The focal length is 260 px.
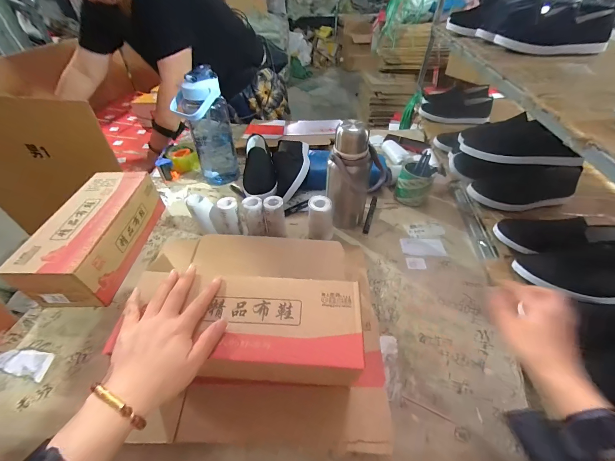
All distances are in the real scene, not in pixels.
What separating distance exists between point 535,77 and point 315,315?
0.660m

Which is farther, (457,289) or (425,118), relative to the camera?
(425,118)

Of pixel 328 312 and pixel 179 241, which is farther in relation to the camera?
pixel 179 241

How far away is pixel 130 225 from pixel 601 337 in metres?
0.890

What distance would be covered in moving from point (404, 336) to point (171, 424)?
38.7 cm

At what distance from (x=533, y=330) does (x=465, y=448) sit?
8.34 inches

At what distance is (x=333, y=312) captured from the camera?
326mm

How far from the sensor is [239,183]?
32.08 inches

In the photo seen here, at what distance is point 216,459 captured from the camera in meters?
0.375

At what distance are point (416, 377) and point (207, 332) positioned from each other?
1.147 feet

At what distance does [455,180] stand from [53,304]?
1013mm

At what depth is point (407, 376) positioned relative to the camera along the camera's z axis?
43.9 centimetres

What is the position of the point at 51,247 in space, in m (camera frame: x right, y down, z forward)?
(-0.468, 0.031, 0.482)

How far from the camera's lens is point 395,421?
0.400 meters

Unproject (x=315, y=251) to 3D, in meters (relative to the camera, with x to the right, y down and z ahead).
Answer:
(0.016, 0.040, 0.500)

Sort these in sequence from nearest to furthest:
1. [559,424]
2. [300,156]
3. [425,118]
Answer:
[559,424] < [300,156] < [425,118]

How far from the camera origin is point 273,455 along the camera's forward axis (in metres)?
0.387

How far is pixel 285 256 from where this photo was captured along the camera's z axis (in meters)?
0.460

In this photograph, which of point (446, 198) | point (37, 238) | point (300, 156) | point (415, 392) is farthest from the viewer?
point (446, 198)

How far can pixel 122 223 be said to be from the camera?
54.2cm

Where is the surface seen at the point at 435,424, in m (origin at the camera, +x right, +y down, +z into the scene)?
(0.192, 0.291, 0.396)

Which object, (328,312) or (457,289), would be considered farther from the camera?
(457,289)

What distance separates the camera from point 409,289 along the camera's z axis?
0.542 m
